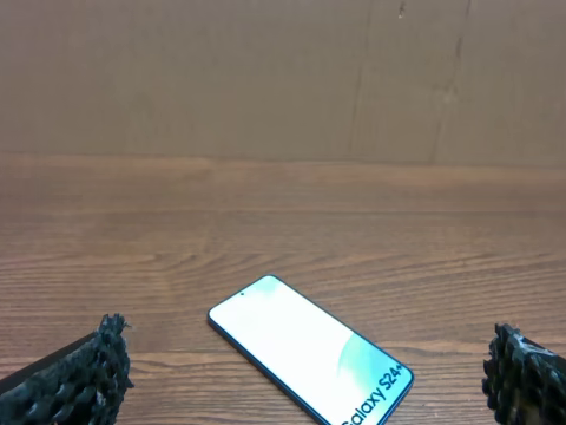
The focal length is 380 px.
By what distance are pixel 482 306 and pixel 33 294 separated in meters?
0.404

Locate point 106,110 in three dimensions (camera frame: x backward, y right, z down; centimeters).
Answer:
(-58.6, -25.9, -15.1)

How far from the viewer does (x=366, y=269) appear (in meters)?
0.389

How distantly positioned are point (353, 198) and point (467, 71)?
280mm

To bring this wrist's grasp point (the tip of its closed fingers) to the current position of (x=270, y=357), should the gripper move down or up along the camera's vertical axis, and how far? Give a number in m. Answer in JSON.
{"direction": "down", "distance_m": 0.073}

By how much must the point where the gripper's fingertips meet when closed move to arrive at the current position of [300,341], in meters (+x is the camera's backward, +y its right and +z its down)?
(-0.203, 0.007, 0.066)

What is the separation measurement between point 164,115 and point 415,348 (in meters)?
0.481

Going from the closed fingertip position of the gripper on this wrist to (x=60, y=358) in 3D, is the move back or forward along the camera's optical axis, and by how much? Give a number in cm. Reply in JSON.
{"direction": "back", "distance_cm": 1.7}

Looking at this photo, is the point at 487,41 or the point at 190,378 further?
the point at 487,41

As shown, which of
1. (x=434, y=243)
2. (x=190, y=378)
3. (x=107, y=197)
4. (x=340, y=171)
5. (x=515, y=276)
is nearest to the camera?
(x=190, y=378)

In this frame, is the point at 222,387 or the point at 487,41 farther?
the point at 487,41

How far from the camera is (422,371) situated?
0.285 m

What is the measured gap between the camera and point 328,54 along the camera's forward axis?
1.826 feet

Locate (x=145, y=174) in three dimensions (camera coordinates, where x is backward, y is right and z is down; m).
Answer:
(-0.563, -0.195, -0.055)

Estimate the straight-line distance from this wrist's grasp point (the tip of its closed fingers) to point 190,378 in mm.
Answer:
214

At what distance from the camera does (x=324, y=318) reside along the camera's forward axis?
0.318m

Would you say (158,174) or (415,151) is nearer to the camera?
(158,174)

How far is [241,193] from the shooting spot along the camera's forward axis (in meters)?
0.524

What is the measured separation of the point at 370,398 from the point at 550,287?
24.9 cm

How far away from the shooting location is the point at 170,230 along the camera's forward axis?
442 millimetres

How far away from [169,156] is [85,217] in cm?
19.5

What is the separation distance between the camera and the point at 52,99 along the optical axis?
57.7 centimetres

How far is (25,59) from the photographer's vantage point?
21.67 inches

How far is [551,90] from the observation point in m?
0.588

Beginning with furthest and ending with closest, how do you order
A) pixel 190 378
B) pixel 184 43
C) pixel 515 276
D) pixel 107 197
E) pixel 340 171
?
pixel 340 171, pixel 184 43, pixel 107 197, pixel 515 276, pixel 190 378

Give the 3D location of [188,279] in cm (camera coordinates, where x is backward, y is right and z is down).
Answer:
(-37.0, -8.9, 6.3)

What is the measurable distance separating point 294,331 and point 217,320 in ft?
0.206
